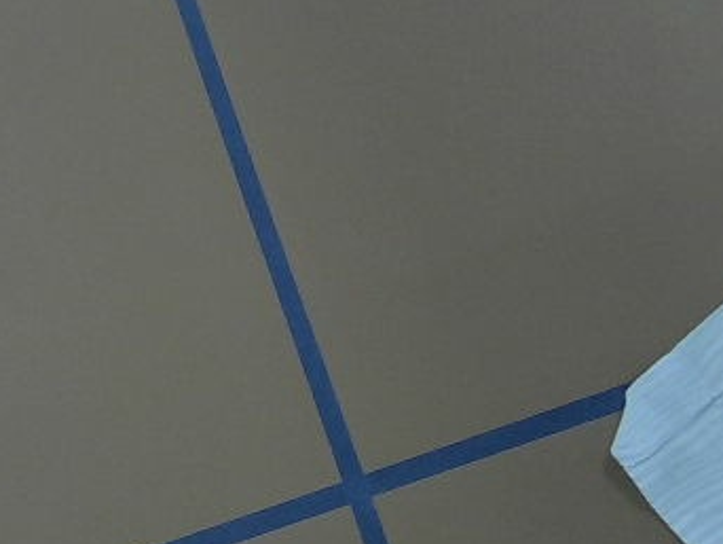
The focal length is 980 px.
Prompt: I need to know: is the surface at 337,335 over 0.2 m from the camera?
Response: Yes

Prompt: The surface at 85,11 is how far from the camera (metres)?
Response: 0.503

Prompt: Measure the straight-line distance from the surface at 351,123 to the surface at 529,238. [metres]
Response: 0.099

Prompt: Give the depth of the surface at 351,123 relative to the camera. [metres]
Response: 0.469

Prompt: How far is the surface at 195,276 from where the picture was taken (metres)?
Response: 0.459

